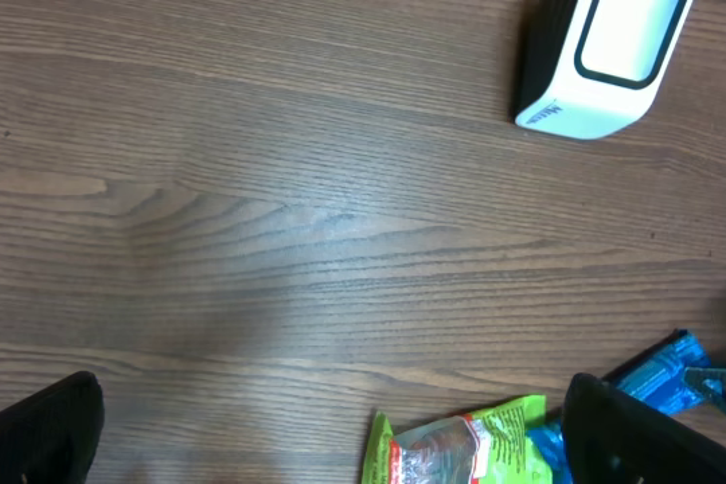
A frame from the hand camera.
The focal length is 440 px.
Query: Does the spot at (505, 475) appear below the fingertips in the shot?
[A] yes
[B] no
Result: A
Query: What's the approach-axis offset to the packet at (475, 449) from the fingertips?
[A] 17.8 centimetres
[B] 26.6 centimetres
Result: A
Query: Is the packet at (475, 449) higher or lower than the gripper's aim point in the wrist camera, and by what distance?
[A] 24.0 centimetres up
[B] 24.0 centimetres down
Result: B
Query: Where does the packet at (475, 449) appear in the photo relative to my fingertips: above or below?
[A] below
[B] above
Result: A
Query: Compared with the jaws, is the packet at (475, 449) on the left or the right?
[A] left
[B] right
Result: B
